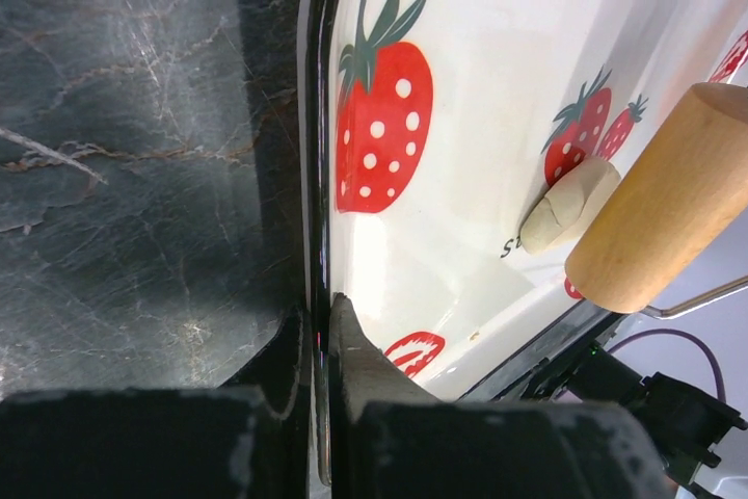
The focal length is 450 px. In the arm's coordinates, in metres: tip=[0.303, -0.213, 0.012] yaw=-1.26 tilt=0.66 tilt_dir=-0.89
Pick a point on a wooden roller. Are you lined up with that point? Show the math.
Wooden roller: pixel (689, 186)
Spot straight below the gripper: (313, 298)
Error right in the picture ≈ 0.133 m
Error up in the picture ≈ 0.024 m
Picture right, in the arm's axes = (cos(yaw), sin(yaw)) = (cos(-1.26), sin(-1.26)) = (0.306, -0.952)
Picture up, in the arm's axes = (-sin(yaw), cos(yaw)) = (0.952, 0.306)
Move = error right × picture right + error up × picture up = 0.133 × (0.306, -0.952) + 0.024 × (0.952, 0.306) = (0.064, -0.119) m
Target = tip + move = (0.303, -0.213) + (0.064, -0.119) = (0.367, -0.332) m
Distance to move = √(0.064² + (-0.119)²) = 0.135 m
Lined up (within 0.02 m)? 0.135 ≥ 0.02, so no
